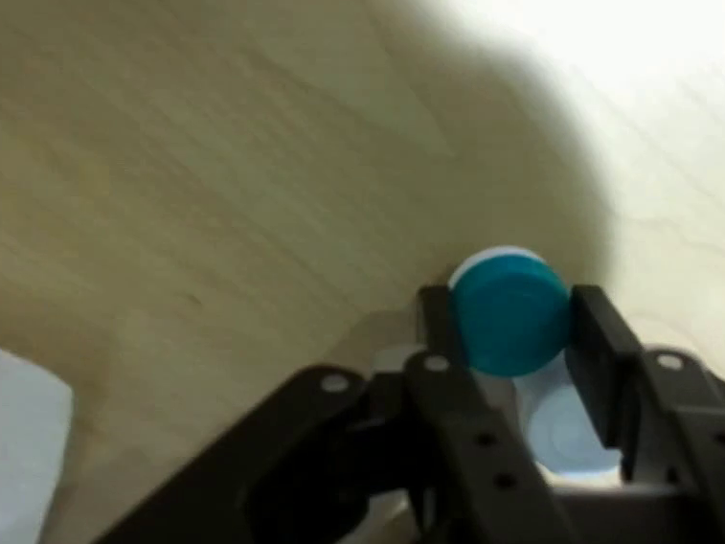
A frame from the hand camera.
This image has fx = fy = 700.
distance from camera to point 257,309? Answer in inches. 7.2 inches
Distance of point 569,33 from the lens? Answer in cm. 16.3 centimeters
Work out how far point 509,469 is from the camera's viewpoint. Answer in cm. 9.1 centimeters
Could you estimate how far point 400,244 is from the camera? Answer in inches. 7.0 inches
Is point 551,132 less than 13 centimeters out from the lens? no
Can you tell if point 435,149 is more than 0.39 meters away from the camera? no
